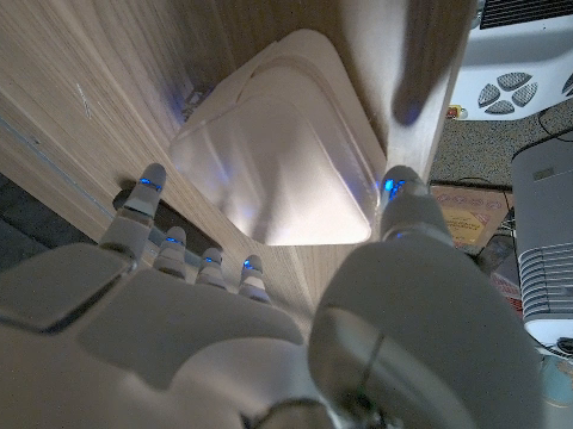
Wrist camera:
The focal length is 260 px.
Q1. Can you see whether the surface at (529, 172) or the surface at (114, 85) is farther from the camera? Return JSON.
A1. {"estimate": "surface at (529, 172)"}

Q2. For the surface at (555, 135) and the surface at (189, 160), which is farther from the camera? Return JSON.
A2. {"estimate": "surface at (555, 135)"}

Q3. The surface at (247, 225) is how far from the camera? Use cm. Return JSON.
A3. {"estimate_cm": 18.6}

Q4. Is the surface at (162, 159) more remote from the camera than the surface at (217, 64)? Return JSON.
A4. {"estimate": true}

